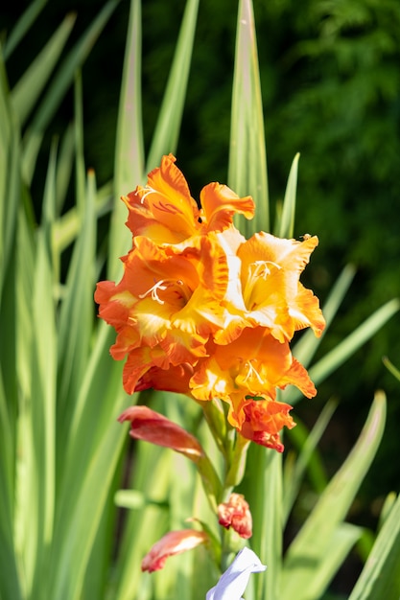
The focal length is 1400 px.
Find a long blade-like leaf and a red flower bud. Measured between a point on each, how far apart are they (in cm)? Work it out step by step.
Long blade-like leaf: pixel (39, 71), depth ≈ 171.3 cm
Red flower bud: pixel (236, 516), depth ≈ 100.1 cm
Difference in the image plane ≈ 48.7 cm
Depth difference = 171.3 - 100.1 = 71.2 cm
Distance = √(difference in the image plane² + depth difference²) = √(48.7² + 71.2²) = 86.3 cm
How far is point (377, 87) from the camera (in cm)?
229.3
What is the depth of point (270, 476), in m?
1.192
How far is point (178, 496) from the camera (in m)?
1.453
